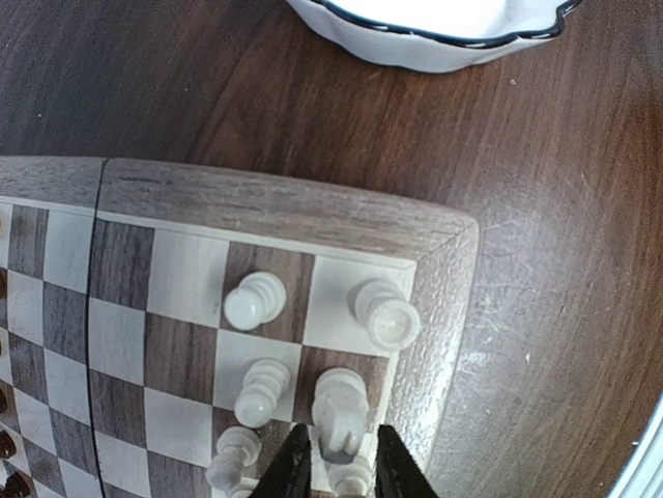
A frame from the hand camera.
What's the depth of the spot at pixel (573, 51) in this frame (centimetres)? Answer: 13.4 centimetres
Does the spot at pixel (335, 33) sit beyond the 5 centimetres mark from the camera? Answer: Yes
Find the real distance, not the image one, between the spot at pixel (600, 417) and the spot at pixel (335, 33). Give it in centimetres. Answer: 22.7 centimetres
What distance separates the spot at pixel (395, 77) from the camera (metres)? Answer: 0.135 metres
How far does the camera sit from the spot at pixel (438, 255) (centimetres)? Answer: 11.4 centimetres
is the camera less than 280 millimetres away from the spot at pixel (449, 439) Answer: Yes
